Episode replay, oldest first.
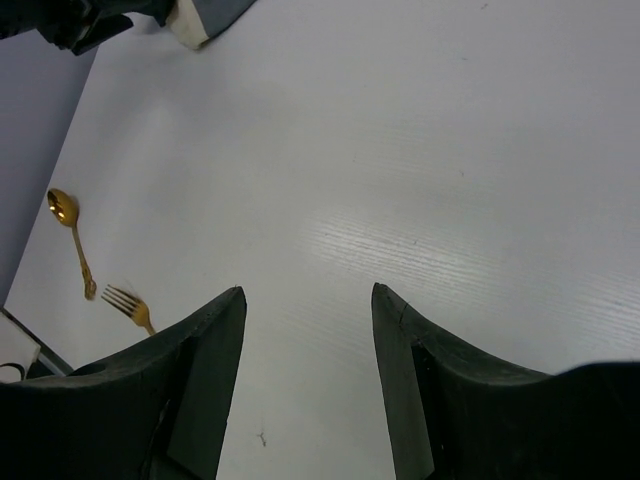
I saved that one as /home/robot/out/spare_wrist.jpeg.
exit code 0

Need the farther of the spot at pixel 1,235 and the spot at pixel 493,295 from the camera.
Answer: Of the spot at pixel 1,235 and the spot at pixel 493,295, the one sitting further away is the spot at pixel 1,235.
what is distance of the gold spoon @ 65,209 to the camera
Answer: Looking through the camera, the gold spoon @ 65,209 is about 581 mm away.
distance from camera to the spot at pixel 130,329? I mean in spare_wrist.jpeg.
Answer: The range from the camera to the spot at pixel 130,329 is 483 mm.
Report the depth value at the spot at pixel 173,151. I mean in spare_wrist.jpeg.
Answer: The spot at pixel 173,151 has a depth from the camera of 500 mm.
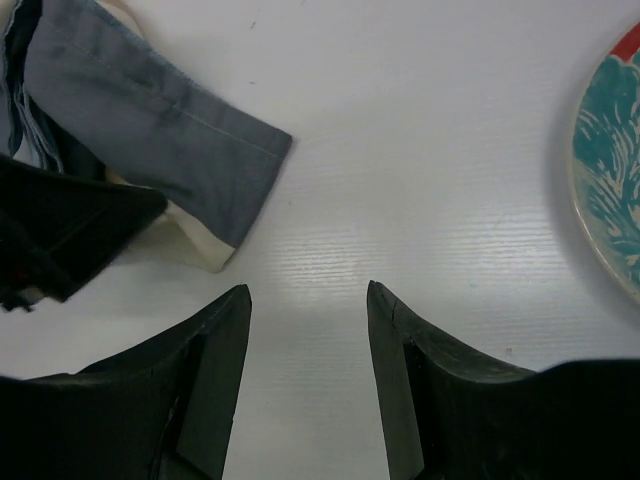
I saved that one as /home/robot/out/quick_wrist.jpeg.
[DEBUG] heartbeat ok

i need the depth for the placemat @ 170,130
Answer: Seen from the camera, the placemat @ 170,130 lies at a depth of 297 mm.
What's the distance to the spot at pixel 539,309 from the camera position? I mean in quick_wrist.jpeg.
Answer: The scene depth at the spot at pixel 539,309 is 237 mm.
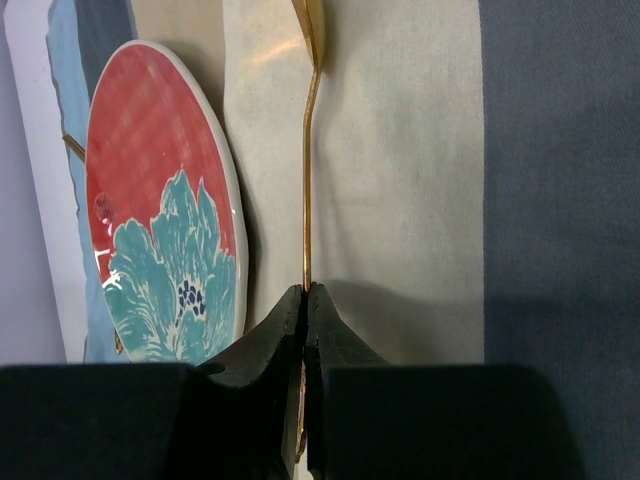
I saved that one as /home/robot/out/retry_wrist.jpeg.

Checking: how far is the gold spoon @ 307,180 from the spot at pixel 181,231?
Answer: In the real scene, the gold spoon @ 307,180 and the spot at pixel 181,231 are separated by 123 mm, point to point.
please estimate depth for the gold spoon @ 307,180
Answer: The gold spoon @ 307,180 appears at a camera distance of 143 mm.
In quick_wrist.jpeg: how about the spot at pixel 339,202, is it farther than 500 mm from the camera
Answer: No
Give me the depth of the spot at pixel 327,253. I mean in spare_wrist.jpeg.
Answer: The distance from the camera to the spot at pixel 327,253 comes out to 361 mm.
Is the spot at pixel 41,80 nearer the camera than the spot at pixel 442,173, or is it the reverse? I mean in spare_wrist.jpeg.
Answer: Of the spot at pixel 41,80 and the spot at pixel 442,173, nearest the camera position is the spot at pixel 442,173.
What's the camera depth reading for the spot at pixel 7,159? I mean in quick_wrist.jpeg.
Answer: The camera is separated from the spot at pixel 7,159 by 178 mm.
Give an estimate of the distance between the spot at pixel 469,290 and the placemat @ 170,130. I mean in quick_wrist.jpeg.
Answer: The spot at pixel 469,290 and the placemat @ 170,130 are 242 mm apart.
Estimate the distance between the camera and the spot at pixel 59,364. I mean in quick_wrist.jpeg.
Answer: The camera sees the spot at pixel 59,364 at a depth of 325 mm.
